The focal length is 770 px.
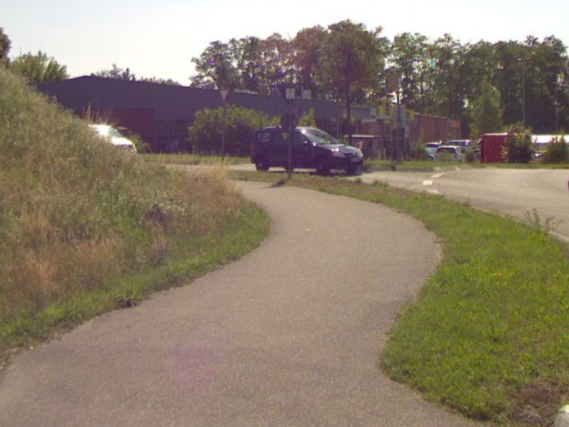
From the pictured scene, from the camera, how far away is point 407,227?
1223 cm

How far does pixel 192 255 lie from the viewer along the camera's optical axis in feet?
31.4

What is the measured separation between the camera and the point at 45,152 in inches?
436

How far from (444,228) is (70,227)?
17.2 ft

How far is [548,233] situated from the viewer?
11004 millimetres

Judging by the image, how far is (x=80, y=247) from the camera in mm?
8635

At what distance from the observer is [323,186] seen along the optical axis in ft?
63.9

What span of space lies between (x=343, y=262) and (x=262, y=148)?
19.3m

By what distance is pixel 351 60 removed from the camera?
3028 centimetres

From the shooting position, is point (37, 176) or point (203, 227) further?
point (203, 227)

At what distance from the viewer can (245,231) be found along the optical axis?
436 inches

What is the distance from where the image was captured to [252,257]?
995cm

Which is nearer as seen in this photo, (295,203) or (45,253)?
(45,253)

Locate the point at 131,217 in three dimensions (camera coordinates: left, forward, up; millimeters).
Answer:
(2231, 11003, -62)

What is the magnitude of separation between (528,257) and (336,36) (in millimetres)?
23550

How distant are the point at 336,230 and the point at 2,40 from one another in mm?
57667

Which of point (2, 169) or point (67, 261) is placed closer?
point (67, 261)

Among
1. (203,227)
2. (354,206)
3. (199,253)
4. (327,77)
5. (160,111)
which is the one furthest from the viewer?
(160,111)

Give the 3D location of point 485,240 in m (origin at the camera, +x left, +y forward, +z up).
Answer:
(-2.46, 10.08, -0.29)

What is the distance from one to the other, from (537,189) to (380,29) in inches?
536

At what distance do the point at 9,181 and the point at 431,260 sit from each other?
5.47 meters

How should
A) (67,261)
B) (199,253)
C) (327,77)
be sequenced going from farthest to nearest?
(327,77) > (199,253) > (67,261)

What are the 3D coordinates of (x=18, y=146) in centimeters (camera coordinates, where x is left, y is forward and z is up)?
(393, 1090, 93)
